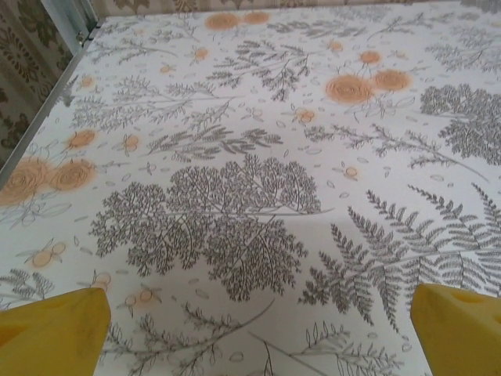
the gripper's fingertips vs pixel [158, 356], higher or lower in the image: higher
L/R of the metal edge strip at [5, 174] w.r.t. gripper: left
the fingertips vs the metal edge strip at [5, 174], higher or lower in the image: lower
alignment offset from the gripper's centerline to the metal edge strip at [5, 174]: left: 0.197 m, then down: 0.022 m
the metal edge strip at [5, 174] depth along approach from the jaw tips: 0.149 m
